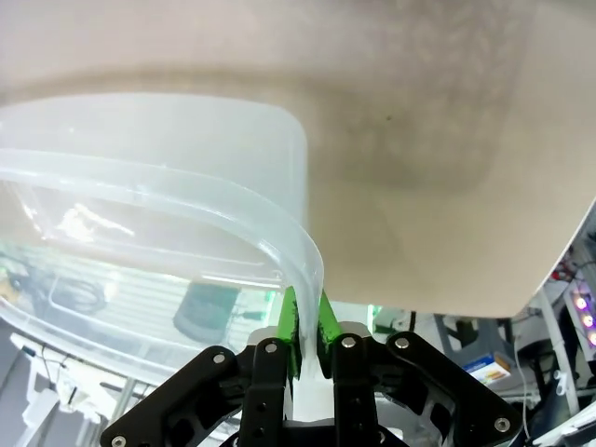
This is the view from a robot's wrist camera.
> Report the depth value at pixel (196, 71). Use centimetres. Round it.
~18 centimetres
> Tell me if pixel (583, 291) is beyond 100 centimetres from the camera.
Yes
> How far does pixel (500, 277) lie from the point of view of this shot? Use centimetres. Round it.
~26 centimetres
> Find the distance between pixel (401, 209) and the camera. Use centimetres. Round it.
~23 centimetres
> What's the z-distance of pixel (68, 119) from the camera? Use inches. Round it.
~8 inches
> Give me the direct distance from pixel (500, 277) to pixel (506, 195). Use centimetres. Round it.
~9 centimetres
